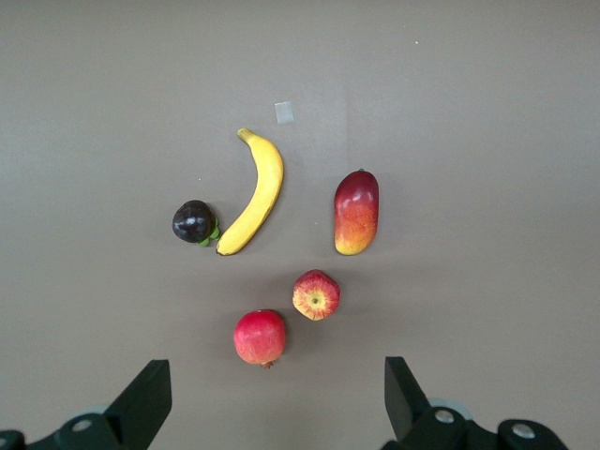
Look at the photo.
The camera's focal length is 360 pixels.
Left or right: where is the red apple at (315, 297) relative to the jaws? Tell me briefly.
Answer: Right, I think.
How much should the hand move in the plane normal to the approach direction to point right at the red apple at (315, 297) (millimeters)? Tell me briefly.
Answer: It's 27 millimeters right and 65 millimeters down.
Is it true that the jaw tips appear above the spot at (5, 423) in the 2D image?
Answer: Yes.
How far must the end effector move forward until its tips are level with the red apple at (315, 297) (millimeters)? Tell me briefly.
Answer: Around 345 millimeters forward.
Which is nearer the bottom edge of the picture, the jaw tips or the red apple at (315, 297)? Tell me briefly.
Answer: The jaw tips are nearer the bottom of the picture than the red apple at (315, 297).
